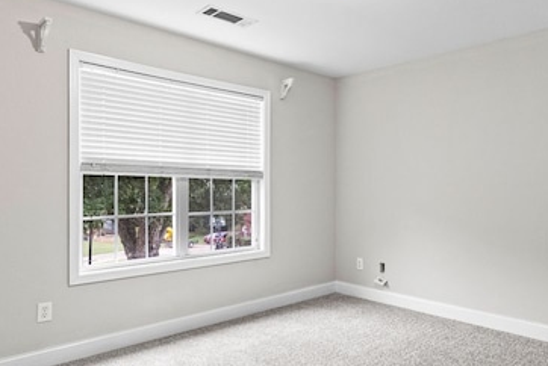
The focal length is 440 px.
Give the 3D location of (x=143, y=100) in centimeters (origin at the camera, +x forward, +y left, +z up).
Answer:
(366, 100, 65)

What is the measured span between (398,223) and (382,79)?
1.51 m

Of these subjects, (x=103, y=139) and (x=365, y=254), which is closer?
(x=103, y=139)

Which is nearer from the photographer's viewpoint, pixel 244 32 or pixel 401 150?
pixel 244 32

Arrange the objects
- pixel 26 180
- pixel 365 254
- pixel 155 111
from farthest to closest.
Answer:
pixel 365 254
pixel 155 111
pixel 26 180

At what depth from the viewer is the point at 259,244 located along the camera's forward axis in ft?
14.6

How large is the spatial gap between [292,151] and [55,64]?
222 centimetres

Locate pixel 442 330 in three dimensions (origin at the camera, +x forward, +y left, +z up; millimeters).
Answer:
(3545, -1426, -1240)

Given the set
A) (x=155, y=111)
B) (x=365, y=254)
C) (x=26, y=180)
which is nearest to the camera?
(x=26, y=180)

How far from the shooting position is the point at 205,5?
3.17 metres

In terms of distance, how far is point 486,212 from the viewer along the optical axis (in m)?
3.63

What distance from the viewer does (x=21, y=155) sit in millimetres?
3113

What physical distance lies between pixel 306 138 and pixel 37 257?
8.67ft

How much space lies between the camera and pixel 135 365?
312 cm

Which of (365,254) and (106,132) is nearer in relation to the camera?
(106,132)

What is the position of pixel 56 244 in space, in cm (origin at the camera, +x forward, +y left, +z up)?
(323, 143, -41)

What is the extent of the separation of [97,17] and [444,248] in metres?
3.43

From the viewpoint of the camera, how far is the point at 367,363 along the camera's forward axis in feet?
9.67

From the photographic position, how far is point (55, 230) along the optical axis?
323 cm

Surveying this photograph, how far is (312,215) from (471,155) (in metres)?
1.79

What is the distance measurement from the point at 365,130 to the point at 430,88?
2.83 feet

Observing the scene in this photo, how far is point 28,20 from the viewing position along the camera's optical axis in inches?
123

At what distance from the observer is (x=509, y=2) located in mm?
2789
